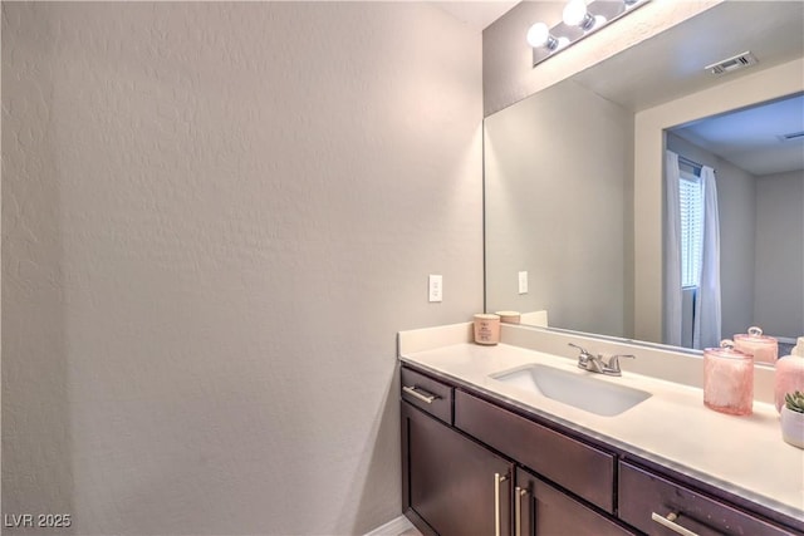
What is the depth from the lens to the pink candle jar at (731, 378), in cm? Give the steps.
Opposite edges: (728, 340), (728, 414)
Physical size parallel to the image plane ≈ 20.1 cm
Apparent size = 414 - 340 = 74 px
Focal length ≈ 340 px
Distance from the camera = focal length * physical size / apparent size = 340 * 20.1 / 74 = 92.4 cm
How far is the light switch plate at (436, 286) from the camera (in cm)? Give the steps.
Opposite edges: (435, 274), (435, 302)
Physical size parallel to the image plane ≈ 13.7 cm
Apparent size = 302 - 274 = 28 px
Distance from the camera = focal length * physical size / apparent size = 340 * 13.7 / 28 = 166.4 cm
